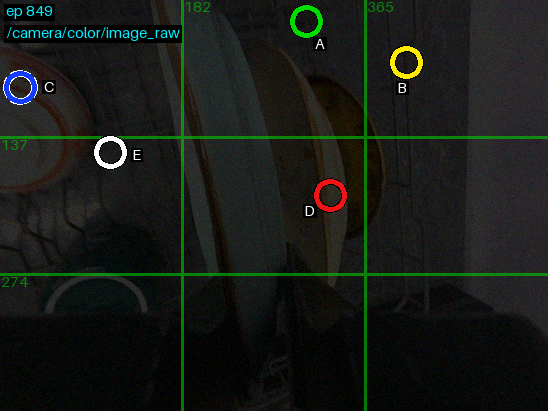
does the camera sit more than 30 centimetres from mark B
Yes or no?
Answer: yes
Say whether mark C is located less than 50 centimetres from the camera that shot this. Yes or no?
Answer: yes
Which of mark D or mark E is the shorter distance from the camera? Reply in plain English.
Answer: Of mark E and mark D, the one nearer the lens is mark D.
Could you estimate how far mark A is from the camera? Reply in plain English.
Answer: The range from the camera to mark A is 34.8 centimetres.
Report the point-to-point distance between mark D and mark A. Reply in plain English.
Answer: From mark D to mark A it is 25.5 centimetres.
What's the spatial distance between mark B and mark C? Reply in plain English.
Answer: The distance of mark B from mark C is about 38.4 centimetres.
